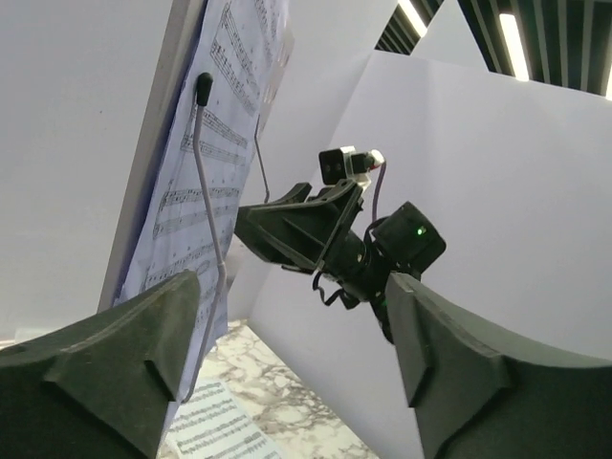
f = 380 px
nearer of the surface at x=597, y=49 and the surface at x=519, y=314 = The surface at x=519, y=314
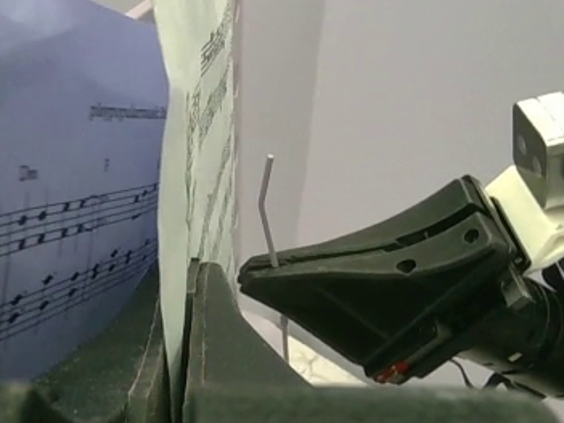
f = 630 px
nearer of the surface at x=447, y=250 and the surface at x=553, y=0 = The surface at x=447, y=250
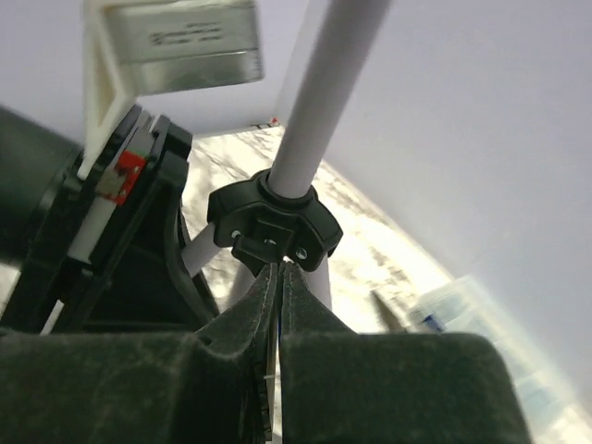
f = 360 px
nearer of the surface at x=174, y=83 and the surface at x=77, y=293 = The surface at x=174, y=83
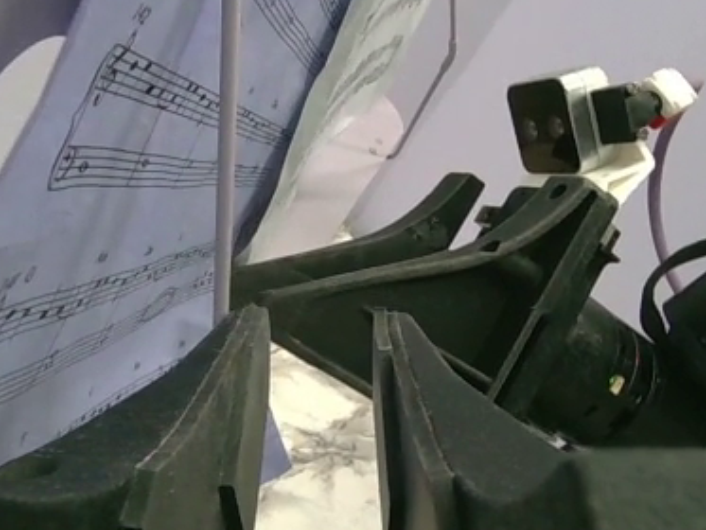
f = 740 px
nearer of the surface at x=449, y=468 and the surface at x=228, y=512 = The surface at x=449, y=468
